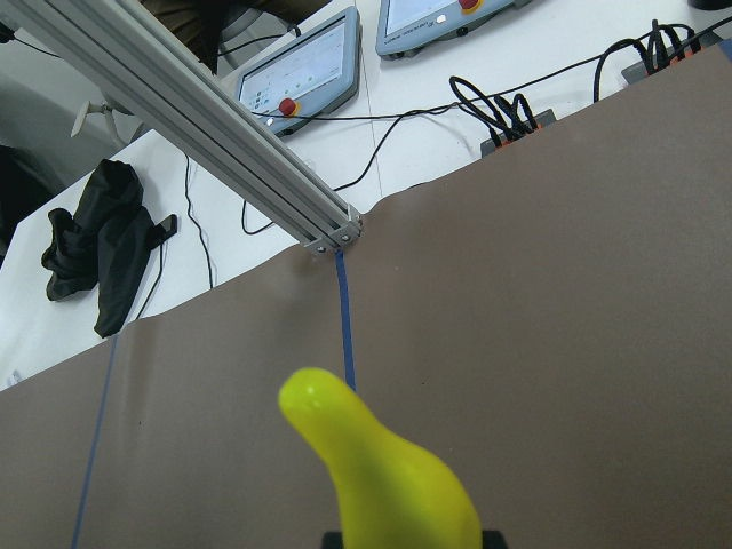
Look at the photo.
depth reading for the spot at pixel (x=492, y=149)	640 mm
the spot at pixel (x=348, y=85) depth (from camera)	872 mm
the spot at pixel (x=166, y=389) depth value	650 mm
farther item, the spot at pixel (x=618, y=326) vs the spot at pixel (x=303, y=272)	the spot at pixel (x=303, y=272)
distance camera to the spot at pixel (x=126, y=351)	731 mm
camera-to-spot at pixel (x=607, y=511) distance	344 mm
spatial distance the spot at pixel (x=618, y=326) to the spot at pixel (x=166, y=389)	515 mm
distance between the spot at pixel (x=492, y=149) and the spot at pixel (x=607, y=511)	426 mm
